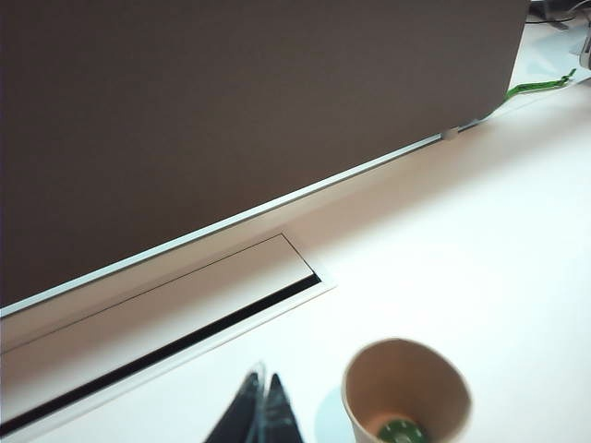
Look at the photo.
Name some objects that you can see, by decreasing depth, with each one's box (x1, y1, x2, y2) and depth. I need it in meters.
green object: [504, 68, 576, 102], 0.740 m
dark gray divider panel: [0, 0, 528, 305], 0.375 m
paper cup: [342, 339, 471, 443], 0.295 m

